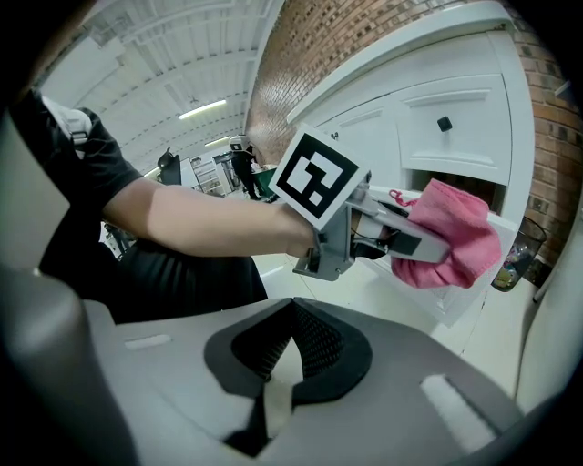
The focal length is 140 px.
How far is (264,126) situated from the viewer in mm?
2606

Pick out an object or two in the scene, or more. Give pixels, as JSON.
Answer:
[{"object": "cloth", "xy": [451, 241]}]

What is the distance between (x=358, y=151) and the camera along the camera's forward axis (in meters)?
0.45

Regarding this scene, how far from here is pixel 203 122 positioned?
132.32 inches

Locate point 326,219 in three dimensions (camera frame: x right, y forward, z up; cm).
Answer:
(2.6, 10.7, 0.9)

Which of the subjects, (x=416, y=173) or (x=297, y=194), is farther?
(x=416, y=173)

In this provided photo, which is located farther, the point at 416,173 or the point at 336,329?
the point at 416,173

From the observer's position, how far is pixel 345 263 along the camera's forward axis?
0.487 feet

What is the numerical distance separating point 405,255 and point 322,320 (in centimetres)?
9.8

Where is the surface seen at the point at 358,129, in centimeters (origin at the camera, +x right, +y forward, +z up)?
(23.3, 40.3, 36.7)

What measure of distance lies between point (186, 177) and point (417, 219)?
4.85 meters

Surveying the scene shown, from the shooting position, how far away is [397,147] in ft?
1.02

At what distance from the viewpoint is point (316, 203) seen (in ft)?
0.35

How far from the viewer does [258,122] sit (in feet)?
9.36

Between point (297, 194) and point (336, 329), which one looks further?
point (297, 194)

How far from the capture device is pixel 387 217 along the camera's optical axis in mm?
104

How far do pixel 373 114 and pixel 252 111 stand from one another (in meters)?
4.13

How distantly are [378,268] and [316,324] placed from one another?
0.974 feet
